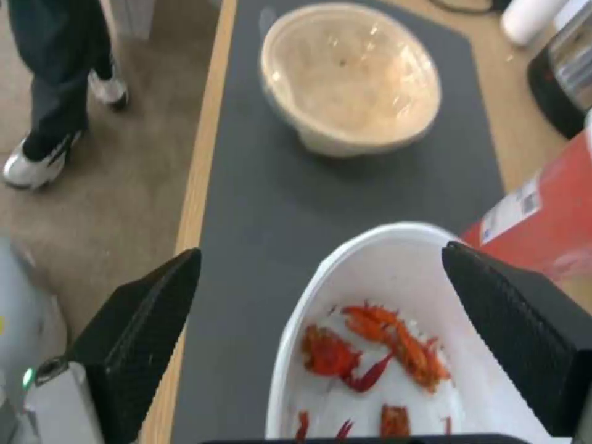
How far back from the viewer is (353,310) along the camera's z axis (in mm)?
287

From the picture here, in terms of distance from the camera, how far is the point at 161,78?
1209 millimetres

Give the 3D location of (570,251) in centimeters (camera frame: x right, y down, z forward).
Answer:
(19.9, 1.6, 21.8)

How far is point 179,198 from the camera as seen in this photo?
3.559 ft

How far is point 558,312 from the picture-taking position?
78 mm

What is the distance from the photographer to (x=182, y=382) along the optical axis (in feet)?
0.791

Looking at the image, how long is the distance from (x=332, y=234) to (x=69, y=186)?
3.506 feet

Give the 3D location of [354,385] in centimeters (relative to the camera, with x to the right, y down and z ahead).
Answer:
(5.2, 11.1, 27.2)

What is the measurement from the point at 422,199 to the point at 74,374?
14.70 inches

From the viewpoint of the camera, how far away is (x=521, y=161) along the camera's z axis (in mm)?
455

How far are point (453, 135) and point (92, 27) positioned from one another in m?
1.015

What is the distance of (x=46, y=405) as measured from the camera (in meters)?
0.062

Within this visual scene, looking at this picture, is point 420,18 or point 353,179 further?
point 420,18

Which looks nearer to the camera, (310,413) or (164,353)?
(164,353)

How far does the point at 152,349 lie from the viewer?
86 mm

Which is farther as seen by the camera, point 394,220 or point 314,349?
point 394,220

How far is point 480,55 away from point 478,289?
0.538 meters
